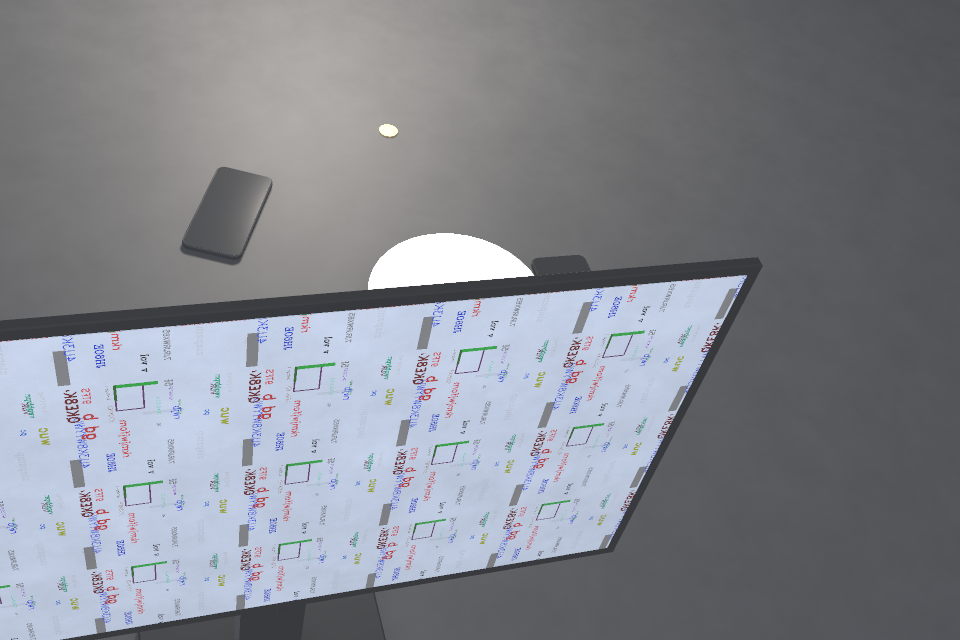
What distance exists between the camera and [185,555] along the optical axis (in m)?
0.824

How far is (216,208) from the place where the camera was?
1392 mm

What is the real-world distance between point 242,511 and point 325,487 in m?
0.061

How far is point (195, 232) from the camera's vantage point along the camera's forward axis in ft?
4.458

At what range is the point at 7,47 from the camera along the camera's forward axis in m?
1.535

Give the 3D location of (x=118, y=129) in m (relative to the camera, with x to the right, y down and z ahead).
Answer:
(-0.471, -0.248, 1.467)

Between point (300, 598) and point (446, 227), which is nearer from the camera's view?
point (300, 598)

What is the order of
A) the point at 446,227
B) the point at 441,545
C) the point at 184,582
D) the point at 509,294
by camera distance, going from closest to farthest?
the point at 509,294
the point at 184,582
the point at 441,545
the point at 446,227

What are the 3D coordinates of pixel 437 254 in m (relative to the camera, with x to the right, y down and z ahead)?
(-0.053, -0.082, 1.405)

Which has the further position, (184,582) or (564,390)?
(184,582)

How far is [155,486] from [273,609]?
0.225 m

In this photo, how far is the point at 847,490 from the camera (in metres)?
1.287

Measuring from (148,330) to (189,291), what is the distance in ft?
2.276

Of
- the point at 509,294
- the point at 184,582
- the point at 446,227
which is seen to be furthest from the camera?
the point at 446,227

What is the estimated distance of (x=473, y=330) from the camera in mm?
713

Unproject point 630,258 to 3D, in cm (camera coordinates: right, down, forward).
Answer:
(19.8, -8.1, 147.9)

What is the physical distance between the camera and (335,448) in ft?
2.531

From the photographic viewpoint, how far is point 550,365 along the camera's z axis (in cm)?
76.6

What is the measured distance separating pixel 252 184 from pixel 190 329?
2.694 ft

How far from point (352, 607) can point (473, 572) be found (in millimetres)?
159

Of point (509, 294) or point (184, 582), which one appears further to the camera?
point (184, 582)

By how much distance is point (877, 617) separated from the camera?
46.49 inches

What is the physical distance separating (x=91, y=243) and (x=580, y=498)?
2.347 ft
